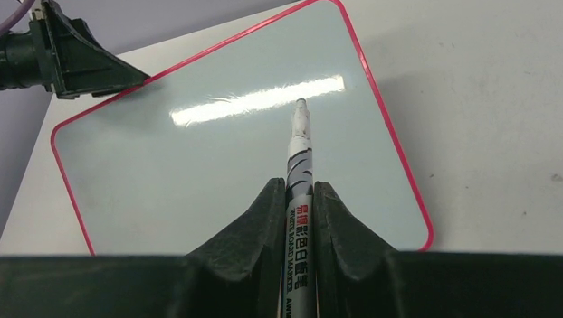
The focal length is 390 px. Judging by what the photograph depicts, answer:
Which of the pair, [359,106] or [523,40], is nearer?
[359,106]

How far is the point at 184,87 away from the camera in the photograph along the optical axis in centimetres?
46.9

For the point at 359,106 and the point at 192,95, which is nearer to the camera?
the point at 359,106

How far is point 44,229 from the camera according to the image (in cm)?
73.7

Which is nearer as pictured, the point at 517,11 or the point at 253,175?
the point at 253,175

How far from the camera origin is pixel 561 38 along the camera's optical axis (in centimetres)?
46.1

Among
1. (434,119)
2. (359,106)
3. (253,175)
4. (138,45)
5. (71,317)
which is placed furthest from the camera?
(138,45)

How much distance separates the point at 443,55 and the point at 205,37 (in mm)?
451

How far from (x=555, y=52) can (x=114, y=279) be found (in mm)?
571

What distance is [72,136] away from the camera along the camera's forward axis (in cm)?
52.3

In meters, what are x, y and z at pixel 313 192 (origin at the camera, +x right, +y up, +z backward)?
(0.011, -0.011, -0.131)

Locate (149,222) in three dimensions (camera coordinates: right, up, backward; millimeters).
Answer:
(-163, -79, -503)

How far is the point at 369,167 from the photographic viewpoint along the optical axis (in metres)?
0.421

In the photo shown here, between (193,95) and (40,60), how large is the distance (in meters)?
0.161

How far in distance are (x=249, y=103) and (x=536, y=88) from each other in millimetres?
347

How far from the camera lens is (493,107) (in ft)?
1.528

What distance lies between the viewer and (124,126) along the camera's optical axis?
19.59 inches

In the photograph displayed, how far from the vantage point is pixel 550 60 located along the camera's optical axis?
457 mm

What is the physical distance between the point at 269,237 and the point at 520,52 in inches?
20.48

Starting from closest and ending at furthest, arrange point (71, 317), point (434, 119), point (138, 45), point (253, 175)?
point (71, 317)
point (253, 175)
point (434, 119)
point (138, 45)

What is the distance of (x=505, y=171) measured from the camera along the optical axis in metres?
0.432

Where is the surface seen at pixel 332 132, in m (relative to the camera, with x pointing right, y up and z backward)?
(0.056, 0.029, -0.427)

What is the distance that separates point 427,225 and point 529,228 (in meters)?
0.107
